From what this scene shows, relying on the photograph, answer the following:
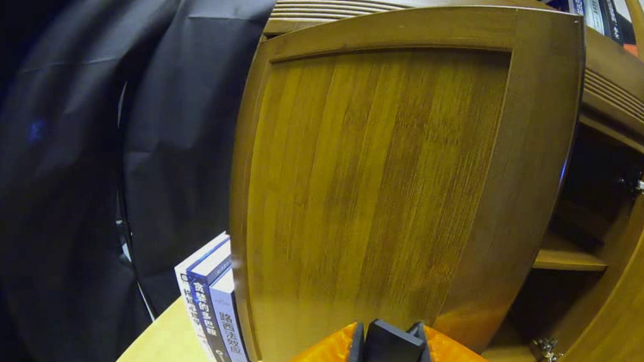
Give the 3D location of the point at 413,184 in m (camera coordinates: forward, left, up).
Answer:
(0.133, -0.046, -0.002)

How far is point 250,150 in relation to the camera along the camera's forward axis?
25.9cm

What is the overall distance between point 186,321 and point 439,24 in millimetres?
710

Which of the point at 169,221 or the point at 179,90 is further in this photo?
the point at 169,221

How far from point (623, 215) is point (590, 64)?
251 millimetres

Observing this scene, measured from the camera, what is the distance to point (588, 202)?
298 mm

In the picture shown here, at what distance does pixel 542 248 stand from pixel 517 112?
33.5 cm

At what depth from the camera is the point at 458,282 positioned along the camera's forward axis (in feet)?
0.373

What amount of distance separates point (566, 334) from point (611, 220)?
241mm

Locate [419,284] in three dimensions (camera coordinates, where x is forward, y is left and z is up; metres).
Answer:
(0.131, -0.050, -0.063)

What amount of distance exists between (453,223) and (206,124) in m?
0.598

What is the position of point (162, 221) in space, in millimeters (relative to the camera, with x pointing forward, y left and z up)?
(598, 403, -100)

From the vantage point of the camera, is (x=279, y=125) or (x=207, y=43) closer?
(x=279, y=125)

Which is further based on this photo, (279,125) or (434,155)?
(279,125)

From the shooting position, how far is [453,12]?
10.2cm

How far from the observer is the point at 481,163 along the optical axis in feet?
0.350

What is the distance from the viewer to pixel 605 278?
0.211m

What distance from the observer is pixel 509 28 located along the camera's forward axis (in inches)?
3.30

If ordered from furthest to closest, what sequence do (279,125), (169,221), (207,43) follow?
(169,221), (207,43), (279,125)

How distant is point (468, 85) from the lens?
107 mm

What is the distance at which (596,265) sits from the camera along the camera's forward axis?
0.224 meters

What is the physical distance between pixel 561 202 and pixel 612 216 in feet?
0.477

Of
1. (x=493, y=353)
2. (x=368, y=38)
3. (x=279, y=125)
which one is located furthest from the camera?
(x=493, y=353)
